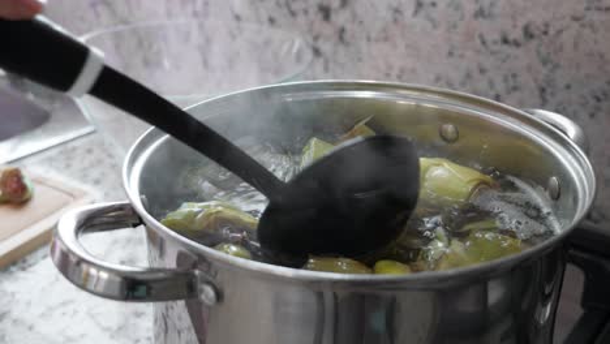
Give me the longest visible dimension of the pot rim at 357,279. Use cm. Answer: In the real world, the longest dimension of the pot rim at 357,279 is about 21.5 cm.
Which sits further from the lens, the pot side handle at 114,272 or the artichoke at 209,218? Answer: As for the artichoke at 209,218 and the pot side handle at 114,272, the farther away is the artichoke.
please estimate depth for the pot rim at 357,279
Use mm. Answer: From the lens, the pot rim at 357,279 is about 430 mm away.
